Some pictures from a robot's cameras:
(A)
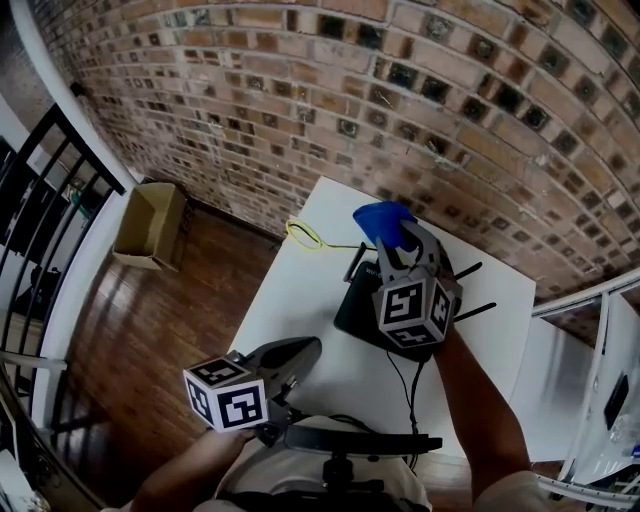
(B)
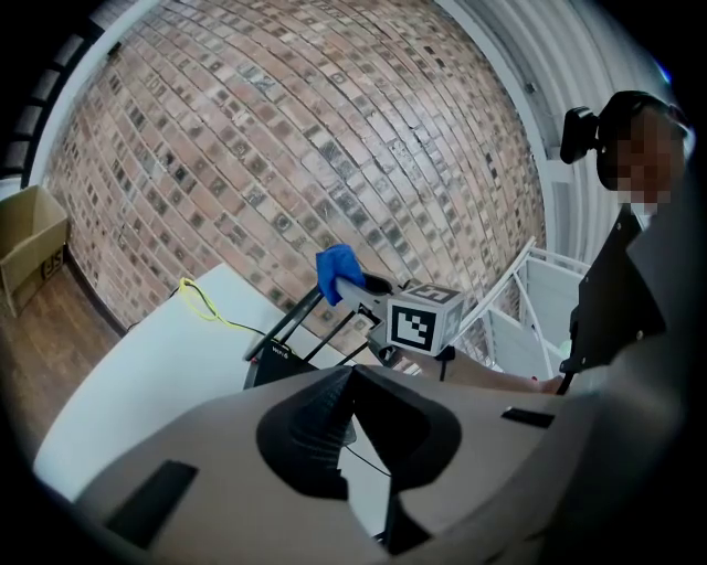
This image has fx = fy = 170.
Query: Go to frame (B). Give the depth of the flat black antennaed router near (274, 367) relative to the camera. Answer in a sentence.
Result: The flat black antennaed router near (274, 367) sits 279 mm from the camera.
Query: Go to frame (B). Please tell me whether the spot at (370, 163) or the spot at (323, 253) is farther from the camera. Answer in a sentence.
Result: Ranking the spot at (370, 163) and the spot at (323, 253) by depth, the farther comes out as the spot at (370, 163).
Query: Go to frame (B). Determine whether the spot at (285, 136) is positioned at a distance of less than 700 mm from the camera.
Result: yes
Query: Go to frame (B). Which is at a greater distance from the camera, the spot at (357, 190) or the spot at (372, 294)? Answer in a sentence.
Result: Of the pair the spot at (357, 190) and the spot at (372, 294), the one farther out is the spot at (357, 190).
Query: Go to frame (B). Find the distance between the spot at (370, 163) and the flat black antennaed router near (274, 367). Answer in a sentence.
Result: The segment joining the spot at (370, 163) and the flat black antennaed router near (274, 367) has a length of 587 mm.
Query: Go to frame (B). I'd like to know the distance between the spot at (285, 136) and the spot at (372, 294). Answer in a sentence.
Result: The vector from the spot at (285, 136) to the spot at (372, 294) has a length of 491 mm.
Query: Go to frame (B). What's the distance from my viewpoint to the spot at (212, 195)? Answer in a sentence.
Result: The spot at (212, 195) has a depth from the camera of 367 mm.
